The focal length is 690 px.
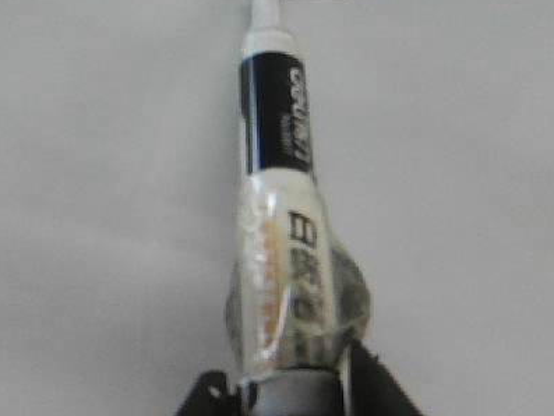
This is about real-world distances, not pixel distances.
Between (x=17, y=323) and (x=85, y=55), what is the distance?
9.7 centimetres

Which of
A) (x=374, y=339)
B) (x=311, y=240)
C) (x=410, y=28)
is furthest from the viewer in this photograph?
(x=374, y=339)

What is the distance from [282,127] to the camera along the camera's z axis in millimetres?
129

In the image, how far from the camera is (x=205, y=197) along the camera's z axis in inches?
8.03

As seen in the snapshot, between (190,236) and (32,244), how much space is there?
52 millimetres

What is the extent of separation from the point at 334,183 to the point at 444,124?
0.115 feet

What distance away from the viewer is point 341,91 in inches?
7.61

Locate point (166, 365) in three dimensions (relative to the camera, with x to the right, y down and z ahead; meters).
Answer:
(-0.037, 0.052, 0.228)

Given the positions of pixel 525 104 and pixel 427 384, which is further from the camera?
pixel 427 384

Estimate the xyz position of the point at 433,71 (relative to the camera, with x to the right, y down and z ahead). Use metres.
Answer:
(0.043, -0.037, 0.189)

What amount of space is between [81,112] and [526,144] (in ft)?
0.414

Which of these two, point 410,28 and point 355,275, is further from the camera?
point 410,28

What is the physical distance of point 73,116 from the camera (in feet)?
0.660

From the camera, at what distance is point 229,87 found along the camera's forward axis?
0.195 meters

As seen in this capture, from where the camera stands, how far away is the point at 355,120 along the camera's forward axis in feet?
0.640

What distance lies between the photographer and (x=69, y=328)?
23.0cm

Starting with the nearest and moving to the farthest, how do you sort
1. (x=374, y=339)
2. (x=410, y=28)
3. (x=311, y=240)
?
(x=311, y=240)
(x=410, y=28)
(x=374, y=339)

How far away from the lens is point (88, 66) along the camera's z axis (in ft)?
0.645

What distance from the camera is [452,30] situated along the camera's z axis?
18.5 cm

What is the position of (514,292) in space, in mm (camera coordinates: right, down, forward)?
(70, 25, 201)

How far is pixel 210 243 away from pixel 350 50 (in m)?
0.069

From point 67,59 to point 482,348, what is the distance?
0.481ft

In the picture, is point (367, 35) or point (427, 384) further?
point (427, 384)
